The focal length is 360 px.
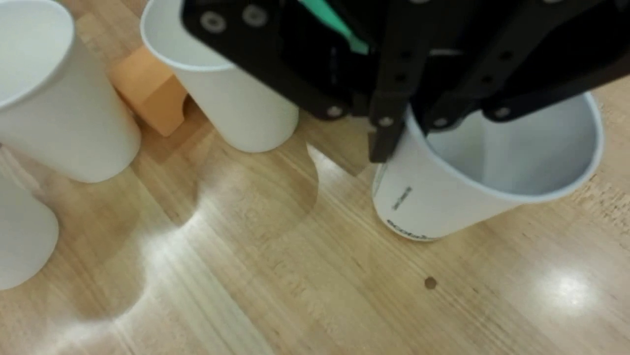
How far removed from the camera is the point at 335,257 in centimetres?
22.4

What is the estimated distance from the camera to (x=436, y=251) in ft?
0.724

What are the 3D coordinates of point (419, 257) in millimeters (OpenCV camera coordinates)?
(62, 48, 220)

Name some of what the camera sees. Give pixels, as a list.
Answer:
- white paper cup (443, 196)

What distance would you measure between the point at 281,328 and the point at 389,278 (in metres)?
0.070

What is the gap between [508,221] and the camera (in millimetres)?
226

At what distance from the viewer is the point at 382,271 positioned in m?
0.219

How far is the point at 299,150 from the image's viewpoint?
10.10 inches

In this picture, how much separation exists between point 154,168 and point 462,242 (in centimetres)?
21.3

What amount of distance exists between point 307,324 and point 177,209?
0.114 metres

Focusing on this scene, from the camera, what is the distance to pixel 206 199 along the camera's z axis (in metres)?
0.245

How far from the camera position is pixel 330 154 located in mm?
254

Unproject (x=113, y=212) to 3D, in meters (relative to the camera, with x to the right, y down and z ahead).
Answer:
(-0.139, 0.023, 0.246)

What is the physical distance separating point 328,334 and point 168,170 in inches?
6.12

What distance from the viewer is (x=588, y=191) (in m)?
0.231
